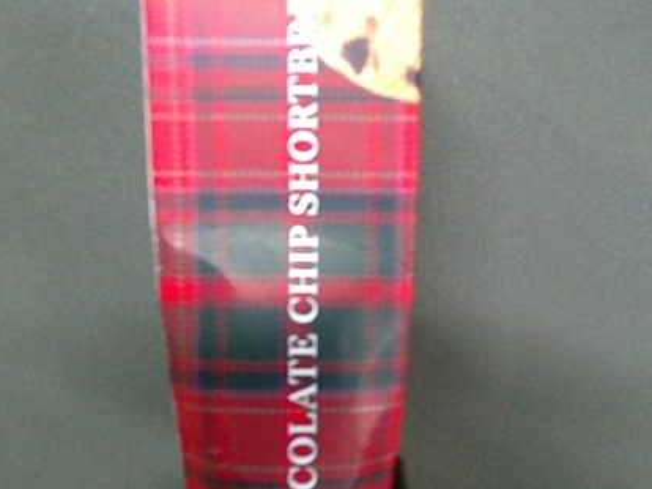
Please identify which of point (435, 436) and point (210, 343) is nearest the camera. point (210, 343)
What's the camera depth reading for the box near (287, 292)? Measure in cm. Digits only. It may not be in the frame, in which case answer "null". 7.9
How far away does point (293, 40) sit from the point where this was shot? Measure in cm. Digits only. 7.5
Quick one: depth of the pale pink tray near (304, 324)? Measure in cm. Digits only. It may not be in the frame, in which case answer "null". null
